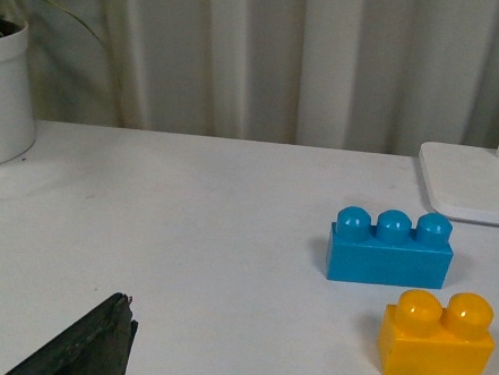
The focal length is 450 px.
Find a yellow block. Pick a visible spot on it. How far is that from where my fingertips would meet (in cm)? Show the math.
Where the fingertips would meet: at (318, 309), depth ~ 10.2 cm
Yellow block: at (437, 341), depth ~ 28.4 cm
Forward = object depth - fingertip depth = 28.4 - 10.2 = 18.2 cm
Right of the fingertips ~ 9.4 cm
Down from the fingertips ~ 5.4 cm
Distance = sqrt(forward**2 + right**2 + down**2) = sqrt(18.2**2 + 9.4**2 + 5.4**2) = 21.2 cm
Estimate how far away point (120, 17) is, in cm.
60.9
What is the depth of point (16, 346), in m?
0.315
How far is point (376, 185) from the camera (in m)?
0.541
